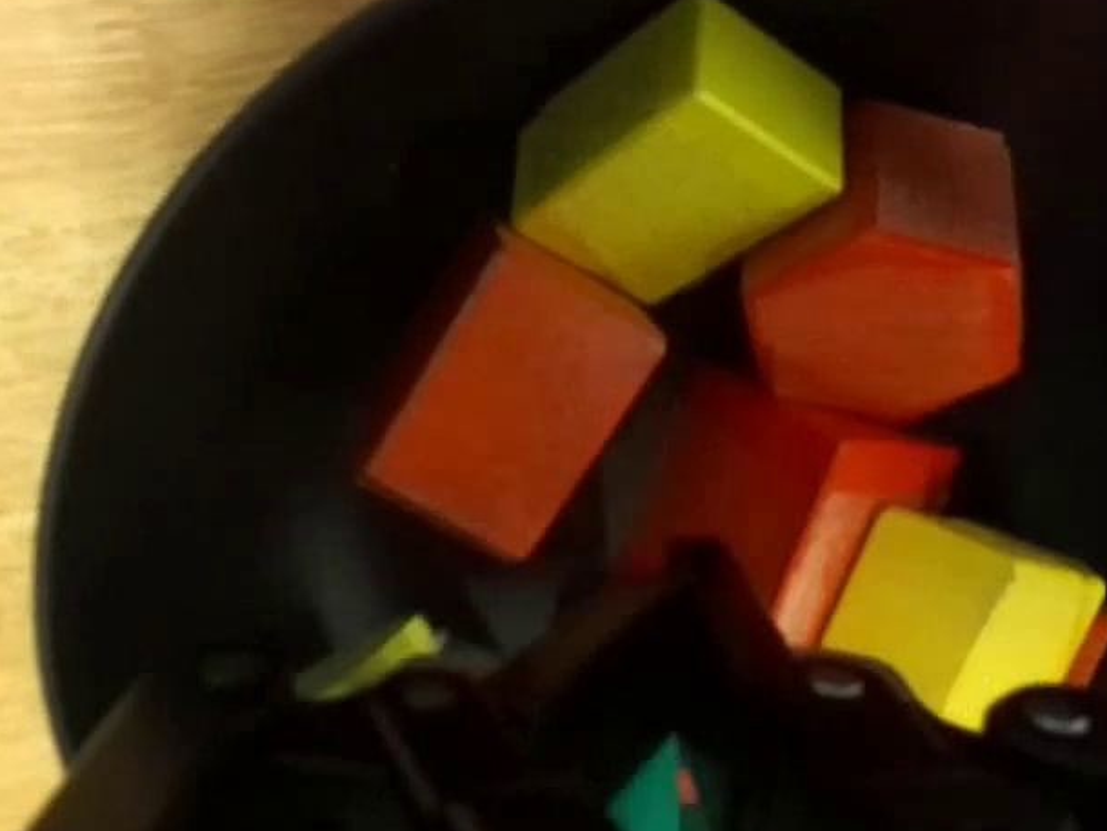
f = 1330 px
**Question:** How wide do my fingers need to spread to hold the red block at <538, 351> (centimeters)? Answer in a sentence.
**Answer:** Measured across, the red block at <538, 351> comes to 3.0 centimeters.

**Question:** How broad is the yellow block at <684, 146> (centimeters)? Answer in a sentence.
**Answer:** The yellow block at <684, 146> is approximately 4.0 centimeters in width.

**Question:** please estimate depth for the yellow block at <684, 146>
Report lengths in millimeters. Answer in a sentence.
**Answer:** From the lens, the yellow block at <684, 146> is about 168 millimeters away.

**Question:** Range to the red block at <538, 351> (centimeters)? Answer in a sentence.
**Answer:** The range from the camera to the red block at <538, 351> is 18.7 centimeters.

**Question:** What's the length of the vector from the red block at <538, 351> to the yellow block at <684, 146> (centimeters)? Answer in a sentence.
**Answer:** The actual distance between the red block at <538, 351> and the yellow block at <684, 146> is close to 3.5 centimeters.

